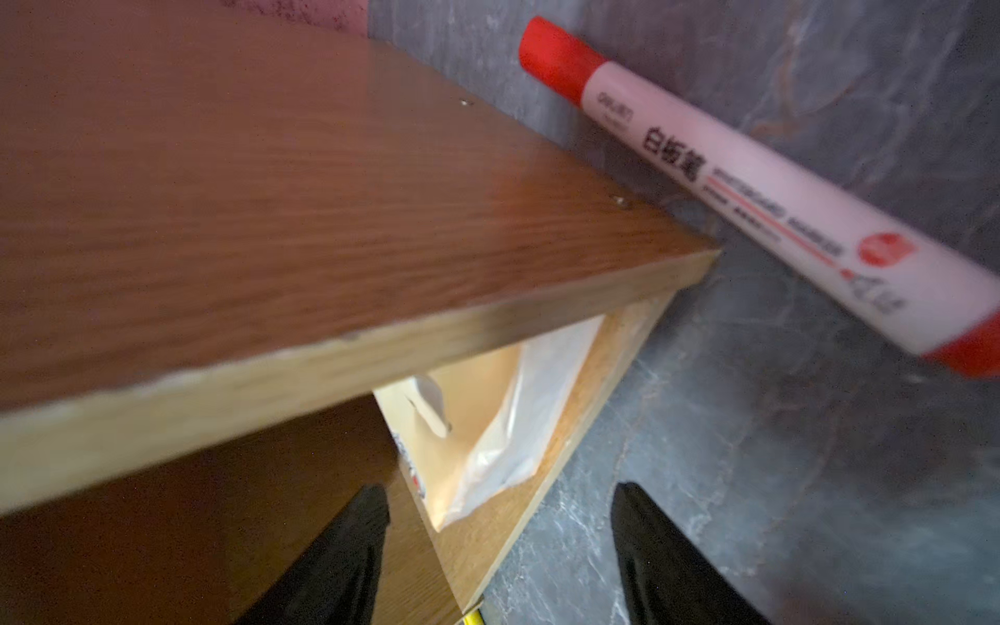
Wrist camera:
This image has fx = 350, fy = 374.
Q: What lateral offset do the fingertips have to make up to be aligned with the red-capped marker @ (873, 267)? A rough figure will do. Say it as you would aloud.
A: Seven centimetres right
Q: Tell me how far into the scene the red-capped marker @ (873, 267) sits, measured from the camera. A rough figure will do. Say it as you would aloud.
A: Seven centimetres
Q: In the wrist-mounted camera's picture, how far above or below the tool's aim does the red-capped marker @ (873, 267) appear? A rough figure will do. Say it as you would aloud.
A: Six centimetres up
